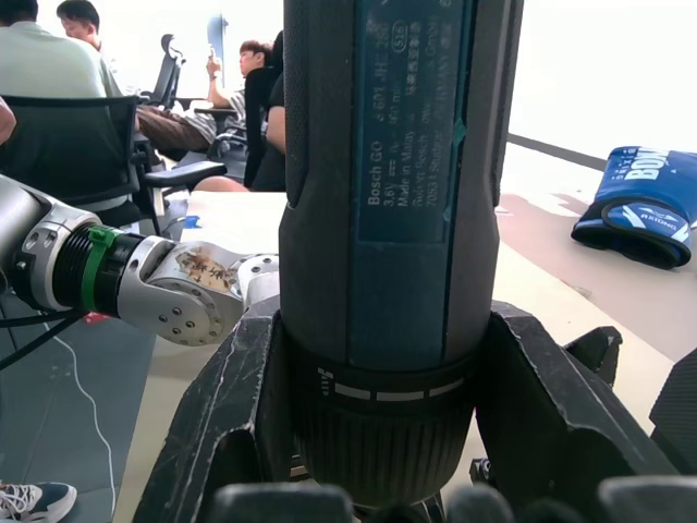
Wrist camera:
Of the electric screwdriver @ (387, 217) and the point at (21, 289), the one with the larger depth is the point at (21, 289).
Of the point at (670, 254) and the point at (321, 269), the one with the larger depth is the point at (670, 254).
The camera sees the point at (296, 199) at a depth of 0.067 m.
